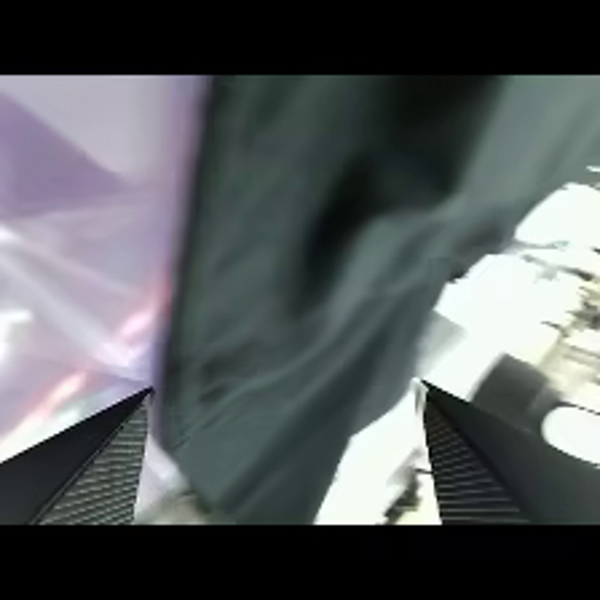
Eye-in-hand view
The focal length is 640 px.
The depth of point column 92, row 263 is 6.4 inches.
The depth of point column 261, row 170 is 7.8 inches.
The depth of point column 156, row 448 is 9.8 inches.
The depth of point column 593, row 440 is 26.2 inches.
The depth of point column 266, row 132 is 7.5 inches.
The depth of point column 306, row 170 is 8.7 inches.
